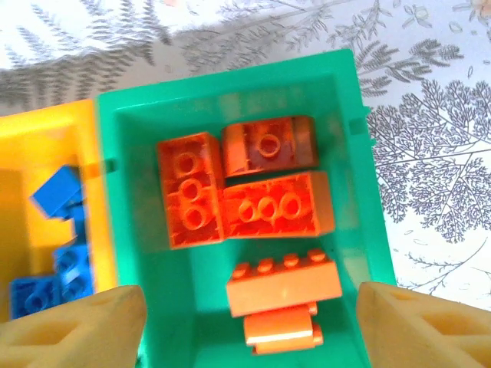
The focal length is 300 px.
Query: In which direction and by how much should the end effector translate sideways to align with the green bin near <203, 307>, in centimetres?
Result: 3.1 cm to the left, more or less.
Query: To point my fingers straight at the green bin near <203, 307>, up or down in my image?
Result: Head down to aim at the green bin near <203, 307>.
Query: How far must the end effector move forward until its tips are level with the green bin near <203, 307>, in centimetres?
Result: Around 8.0 cm forward.
